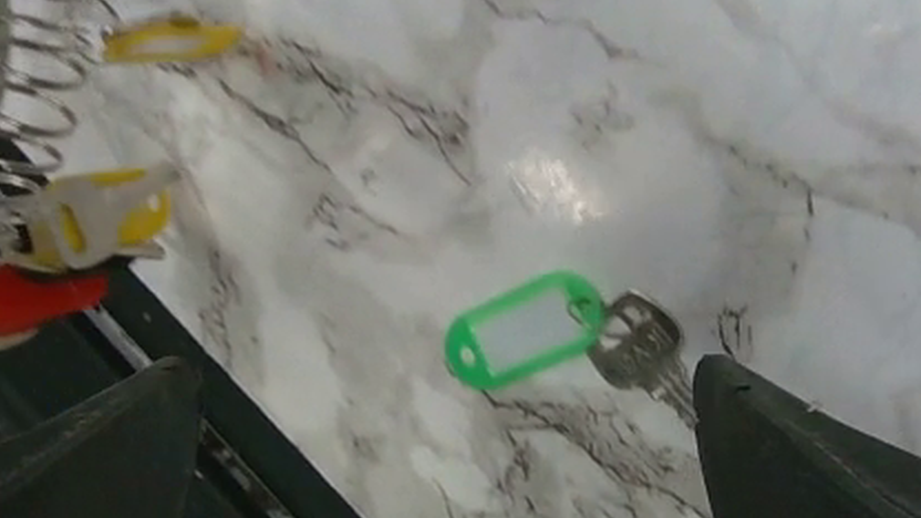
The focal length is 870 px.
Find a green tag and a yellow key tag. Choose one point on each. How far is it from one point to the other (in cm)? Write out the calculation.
Green tag: pixel (576, 295), depth ≈ 22.6 cm
Yellow key tag: pixel (178, 36), depth ≈ 26.6 cm
Offset in the image plane ≈ 14.1 cm
Depth offset = 26.6 − 22.6 = 4.0 cm
Total distance = √(offset in the image plane² + depth offset²) = √(14.1² + 4.0²) = 14.7 cm
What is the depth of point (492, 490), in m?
0.25
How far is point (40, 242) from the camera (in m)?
0.22
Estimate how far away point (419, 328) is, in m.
0.25
